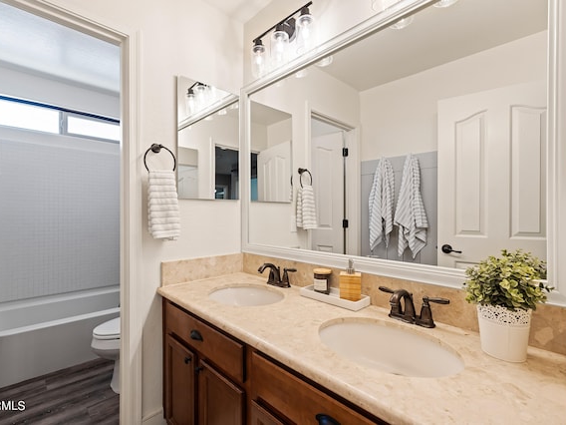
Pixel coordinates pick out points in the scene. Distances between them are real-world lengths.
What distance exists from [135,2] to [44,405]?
2.43 metres

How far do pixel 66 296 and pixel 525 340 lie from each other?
333 cm

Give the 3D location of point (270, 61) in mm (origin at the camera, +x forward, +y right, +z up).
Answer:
(1783, -78, 913)

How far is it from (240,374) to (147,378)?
85 cm

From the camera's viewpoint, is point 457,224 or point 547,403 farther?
point 457,224

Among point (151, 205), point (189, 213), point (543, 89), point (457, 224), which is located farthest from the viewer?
point (189, 213)

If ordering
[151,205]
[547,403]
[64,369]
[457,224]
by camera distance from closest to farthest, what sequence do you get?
[547,403] < [457,224] < [151,205] < [64,369]

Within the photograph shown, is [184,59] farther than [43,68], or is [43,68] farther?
[43,68]

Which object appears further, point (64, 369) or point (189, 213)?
point (64, 369)

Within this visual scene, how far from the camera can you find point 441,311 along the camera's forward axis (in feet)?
3.56

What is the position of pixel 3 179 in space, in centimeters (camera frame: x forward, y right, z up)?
(239, -234, 28)

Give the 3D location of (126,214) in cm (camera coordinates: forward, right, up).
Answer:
(147, -80, -1)

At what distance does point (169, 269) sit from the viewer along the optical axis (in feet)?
5.28

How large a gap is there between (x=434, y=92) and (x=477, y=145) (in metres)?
0.27

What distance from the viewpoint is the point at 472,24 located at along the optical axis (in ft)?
3.48

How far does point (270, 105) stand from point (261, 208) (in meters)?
0.65

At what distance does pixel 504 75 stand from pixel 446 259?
649 millimetres

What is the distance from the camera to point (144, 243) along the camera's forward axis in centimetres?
154

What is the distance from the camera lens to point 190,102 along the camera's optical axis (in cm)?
171

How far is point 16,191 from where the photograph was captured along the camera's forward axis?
2443 mm

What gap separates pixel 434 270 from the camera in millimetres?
1123

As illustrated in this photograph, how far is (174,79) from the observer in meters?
1.65

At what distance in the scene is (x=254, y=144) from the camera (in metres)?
1.94
